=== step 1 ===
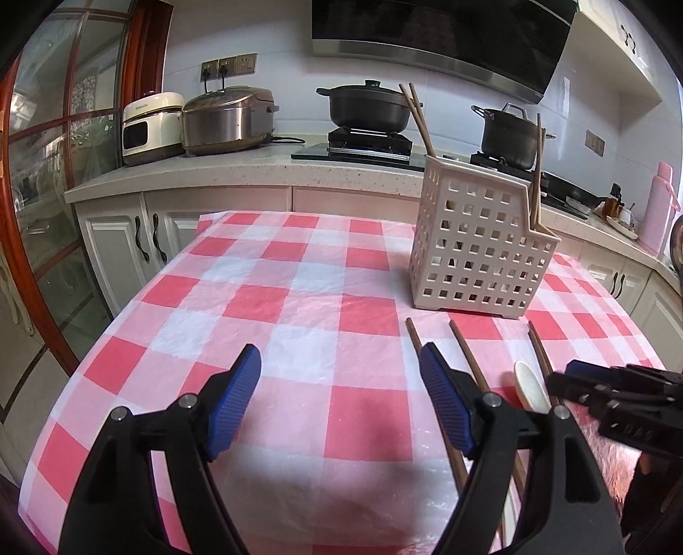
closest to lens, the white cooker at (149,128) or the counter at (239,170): The counter
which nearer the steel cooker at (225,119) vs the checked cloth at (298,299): The checked cloth
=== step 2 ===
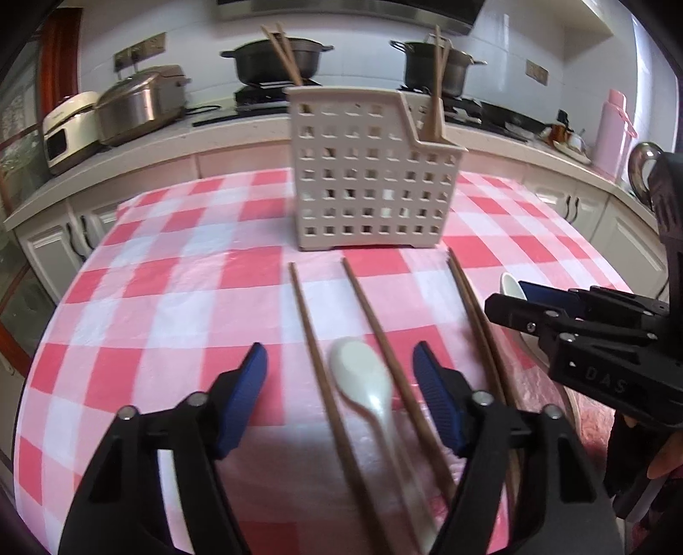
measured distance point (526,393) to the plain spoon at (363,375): 0.121 m
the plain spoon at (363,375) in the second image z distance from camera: 0.138 m
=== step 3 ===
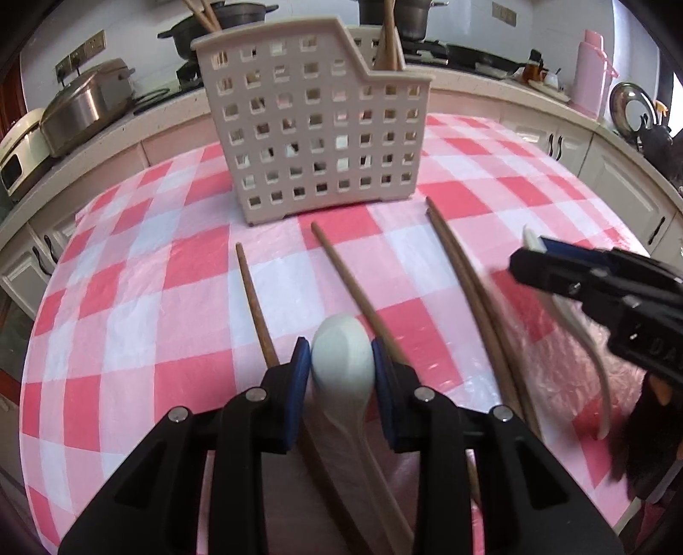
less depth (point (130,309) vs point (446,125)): Point (130,309)
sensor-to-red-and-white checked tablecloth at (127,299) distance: 0.158 m
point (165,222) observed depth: 0.217 m
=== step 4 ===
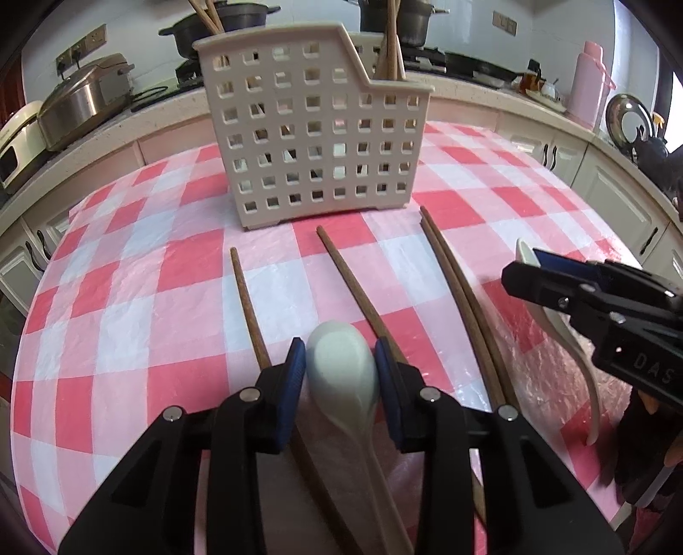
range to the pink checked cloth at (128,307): 0.149 m
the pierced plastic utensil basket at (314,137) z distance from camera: 0.151 m
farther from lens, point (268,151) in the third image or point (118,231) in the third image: Point (118,231) in the third image
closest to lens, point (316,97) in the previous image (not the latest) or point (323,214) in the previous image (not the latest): Point (316,97) in the previous image (not the latest)
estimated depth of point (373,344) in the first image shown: 0.220 m
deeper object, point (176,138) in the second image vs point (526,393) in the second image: Point (176,138) in the second image
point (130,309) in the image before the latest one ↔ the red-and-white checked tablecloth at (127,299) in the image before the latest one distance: 0.014 m
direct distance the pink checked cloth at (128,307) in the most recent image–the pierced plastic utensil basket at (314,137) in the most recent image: 0.180 m
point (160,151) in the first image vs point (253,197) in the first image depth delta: 0.158 m
